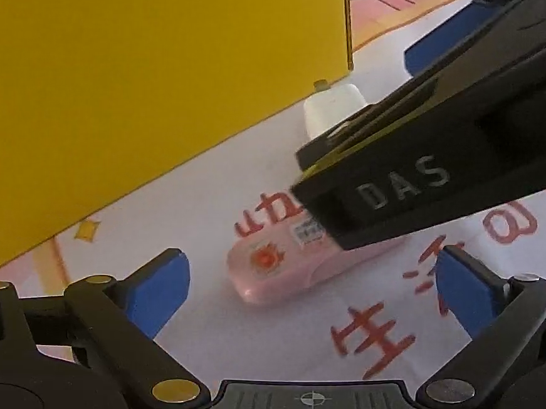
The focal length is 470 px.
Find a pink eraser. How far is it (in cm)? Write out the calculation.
Location: (273, 264)
Edges: (295, 216), (324, 280)
Size in pixels = sqrt((324 - 295)^2 + (280 - 216)^2) = 70 px
True size ≈ 2.5 cm
Distance = focal length * true size / size in pixels = 470 * 2.5 / 70 = 16.8 cm
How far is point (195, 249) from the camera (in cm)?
18.3
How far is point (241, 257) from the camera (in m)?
0.157
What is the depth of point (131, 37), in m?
0.162
